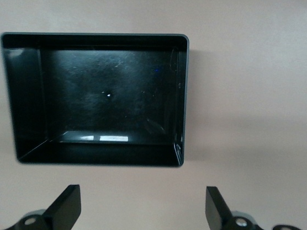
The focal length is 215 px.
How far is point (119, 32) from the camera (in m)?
0.45
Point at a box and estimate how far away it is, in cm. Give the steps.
Pixel: (27, 101)
Opposite edges: (93, 164), (94, 34)
Size in the image = sqrt((94 - 93)^2 + (164 - 34)^2) = 130 px
Real size: about 24.1 cm
Distance = focal length * real size / size in the image = 215 * 24.1 / 130 = 39.9 cm
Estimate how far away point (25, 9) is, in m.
0.44
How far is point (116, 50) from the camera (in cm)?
45.6
